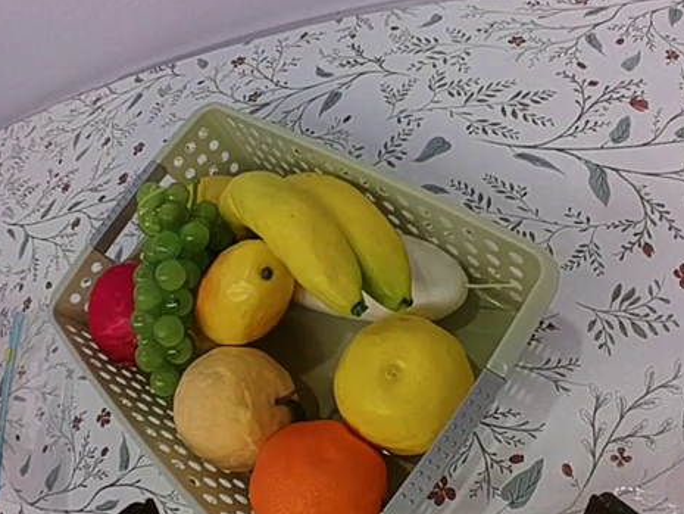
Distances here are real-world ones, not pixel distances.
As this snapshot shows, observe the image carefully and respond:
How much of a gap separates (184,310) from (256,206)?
3.09 inches

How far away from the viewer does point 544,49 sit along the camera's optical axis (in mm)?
393

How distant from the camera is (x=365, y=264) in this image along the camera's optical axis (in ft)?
0.821

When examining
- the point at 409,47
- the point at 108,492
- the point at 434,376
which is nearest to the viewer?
the point at 434,376

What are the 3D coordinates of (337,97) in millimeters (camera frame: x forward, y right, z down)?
(443, -5, -145)

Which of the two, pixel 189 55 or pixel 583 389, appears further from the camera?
pixel 189 55

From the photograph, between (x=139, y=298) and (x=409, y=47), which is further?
(x=409, y=47)

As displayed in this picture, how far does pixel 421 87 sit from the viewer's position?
0.416 meters

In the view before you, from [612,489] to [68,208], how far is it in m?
0.581

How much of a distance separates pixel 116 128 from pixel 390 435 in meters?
0.501

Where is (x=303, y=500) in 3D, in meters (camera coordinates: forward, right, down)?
(0.221, -0.019, 0.116)

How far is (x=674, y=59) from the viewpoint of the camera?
0.345m

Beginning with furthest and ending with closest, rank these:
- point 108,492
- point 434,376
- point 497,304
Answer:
point 108,492 → point 497,304 → point 434,376

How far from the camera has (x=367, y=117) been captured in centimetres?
42.0

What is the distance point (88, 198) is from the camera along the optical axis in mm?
514

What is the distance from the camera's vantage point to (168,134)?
51.0 centimetres

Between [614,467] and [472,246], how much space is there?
15.3 centimetres

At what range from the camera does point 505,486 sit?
0.844ft

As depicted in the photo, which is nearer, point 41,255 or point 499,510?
point 499,510

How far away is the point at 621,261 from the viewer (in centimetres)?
29.2

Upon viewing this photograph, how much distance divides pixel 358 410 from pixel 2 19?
699mm

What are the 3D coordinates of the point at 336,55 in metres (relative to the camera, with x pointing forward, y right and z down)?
(0.474, -0.007, -0.201)

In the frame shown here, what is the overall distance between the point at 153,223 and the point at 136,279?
0.037 meters
